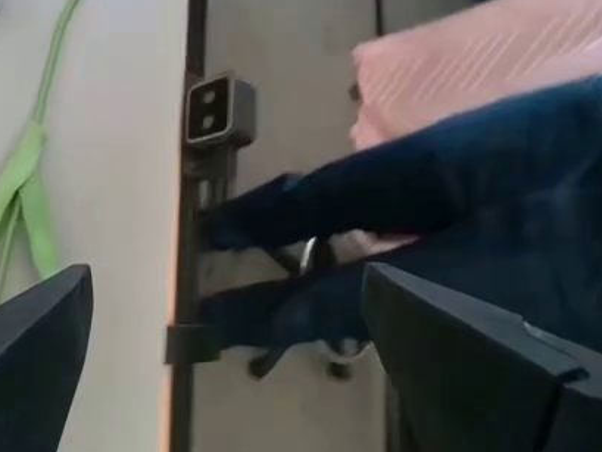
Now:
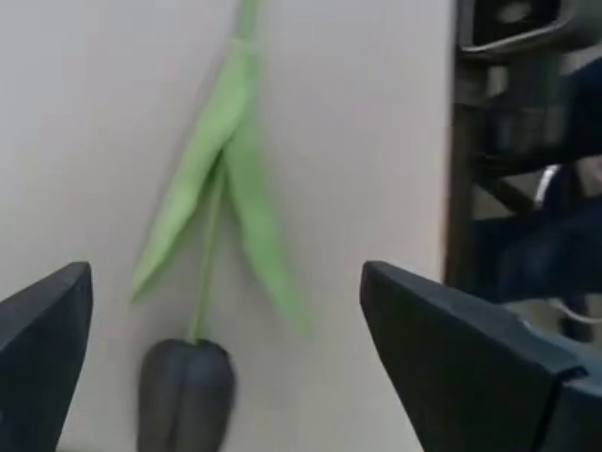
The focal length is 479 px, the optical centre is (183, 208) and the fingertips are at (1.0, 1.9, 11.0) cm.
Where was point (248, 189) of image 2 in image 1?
[35, 219]
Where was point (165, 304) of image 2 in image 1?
out of view
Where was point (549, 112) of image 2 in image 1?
[228, 181]
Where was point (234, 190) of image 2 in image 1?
[25, 219]
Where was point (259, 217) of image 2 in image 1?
[43, 238]
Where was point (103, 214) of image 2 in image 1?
out of view
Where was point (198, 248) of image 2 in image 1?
out of view
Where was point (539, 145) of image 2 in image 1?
[225, 201]
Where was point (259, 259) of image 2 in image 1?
[42, 266]
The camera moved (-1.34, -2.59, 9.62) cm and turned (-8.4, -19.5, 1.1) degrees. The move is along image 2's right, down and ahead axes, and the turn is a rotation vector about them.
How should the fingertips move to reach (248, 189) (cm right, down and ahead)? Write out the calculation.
Match in image 1: (35, 219)
Lens distortion: small
Without the rotation = (35, 219) rotated by (8.4, 19.5, -1.1) degrees = (202, 150)
Parallax in x = 202 − 248 = -46 px
Pixels from centre = 202 − 183 = 19 px
Depth = (focal length × move right − pixels from centre × move ahead) / parallax = (479 × (-1.34) − 19 × 9.62) / (-46) = (-641.86 − 182.78) / (-46) = -824.64 / (-46) = 17.9 cm
Right of the camera = (x − centre x) × depth / focal length = (248 − 183) × 17.9 / 479 = 2.4 cm
Down from the camera = (y − centre y) × depth / focal length = (189 − 208) × 17.9 / 479 = -0.7 cm
Offset = (right, down, depth) − fingertips = (2.4, -0.7, 17.9) − (1.0, 1.9, 11.0) = (1.4, -2.6, 6.9) cm
Would the fingertips close on that exact spot? no
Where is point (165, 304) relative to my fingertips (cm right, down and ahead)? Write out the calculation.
Match in image 1: out of view, so can't triangulate
Depth ≈ 17.5 cm
Right of the camera = (x − centre x) × depth / focal length = (165 − 183) × 17.5 / 479 = -0.7 cm
Down from the camera = (y − centre y) × depth / focal length = (304 − 208) × 17.5 / 479 = 3.5 cm
Offset = (right, down, depth) − fingertips = (-0.7, 3.5, 17.5) − (1.0, 1.9, 11.0) = (-1.7, 1.6, 6.5) cm
Would the fingertips close on that exact spot? no
